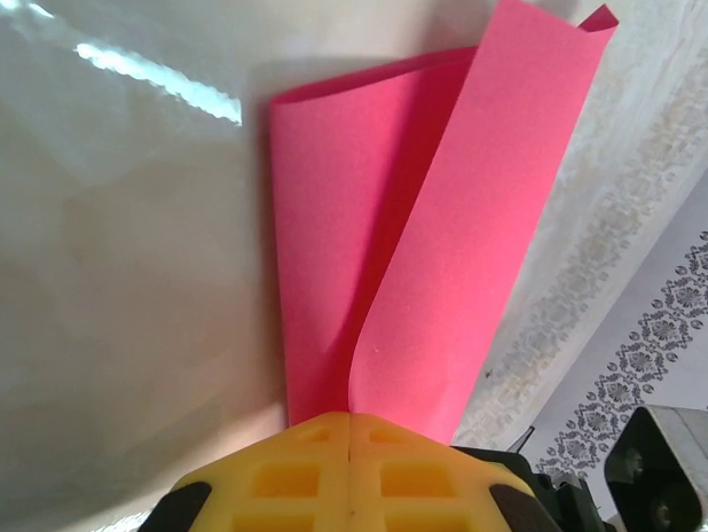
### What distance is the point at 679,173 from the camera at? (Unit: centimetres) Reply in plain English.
Roughly 40.7 centimeters.

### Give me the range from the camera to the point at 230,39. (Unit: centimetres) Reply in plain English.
Around 5.0 centimeters.

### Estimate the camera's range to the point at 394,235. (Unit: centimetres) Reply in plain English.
Close to 8.6 centimeters.

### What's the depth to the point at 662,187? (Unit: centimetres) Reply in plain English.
Close to 36.9 centimeters.

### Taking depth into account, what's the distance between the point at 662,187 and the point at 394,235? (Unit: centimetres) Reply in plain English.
Estimated: 37.9 centimeters.

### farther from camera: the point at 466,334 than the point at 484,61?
Yes

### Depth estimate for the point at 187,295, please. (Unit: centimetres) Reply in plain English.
That's 6.6 centimeters.

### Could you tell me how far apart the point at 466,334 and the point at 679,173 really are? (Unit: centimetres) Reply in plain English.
Close to 41.1 centimeters.

